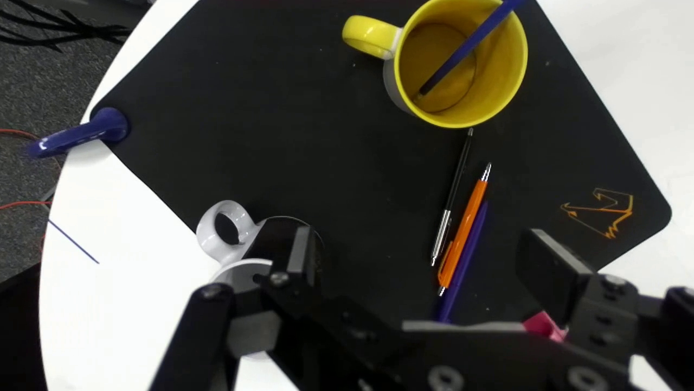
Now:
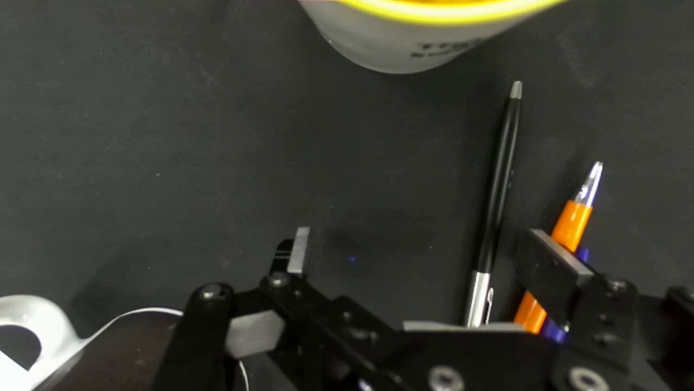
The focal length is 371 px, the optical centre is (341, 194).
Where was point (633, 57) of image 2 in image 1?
[519, 123]
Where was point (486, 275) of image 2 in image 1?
[449, 211]
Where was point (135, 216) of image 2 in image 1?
[283, 170]
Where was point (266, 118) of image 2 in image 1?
[357, 130]
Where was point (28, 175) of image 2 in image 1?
[233, 144]
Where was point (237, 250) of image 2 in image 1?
[332, 192]
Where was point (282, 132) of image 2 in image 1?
[363, 138]
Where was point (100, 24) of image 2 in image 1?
[285, 79]
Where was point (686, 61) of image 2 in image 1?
[540, 128]
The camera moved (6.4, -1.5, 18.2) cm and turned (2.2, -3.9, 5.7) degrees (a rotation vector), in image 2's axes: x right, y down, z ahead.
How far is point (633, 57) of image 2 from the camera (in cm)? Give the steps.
In image 1: (519, 123)
Lens distortion: small
Corrected for the turn = (519, 123) rotated by (-2.2, 3.9, -5.7) degrees = (542, 116)
Shift in x = 542 − 633 = -91 px
Pixels from centre = 542 − 341 = 201 px
Depth = (focal length × move right − pixels from centre × move ahead) / shift = (371 × 6.4 − 201 × 18.2) / (-91) = (2374.4 − 3658.2) / (-91) = -1283.8 / (-91) = 14.1 cm
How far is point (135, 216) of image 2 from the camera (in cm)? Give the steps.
In image 1: (283, 170)
Lens distortion: small
Corrected for the turn = (283, 170) rotated by (-2.2, 3.9, -5.7) degrees = (307, 189)
Shift in x = 307 − 135 = 172 px
Pixels from centre = 307 − 341 = -34 px
Depth = (focal length × move right − pixels from centre × move ahead) / shift = (371 × 6.4 − (-34) × 18.2) / 172 = (2374.4 − (-618.8)) / 172 = 2993.2 / 172 = 17.4 cm
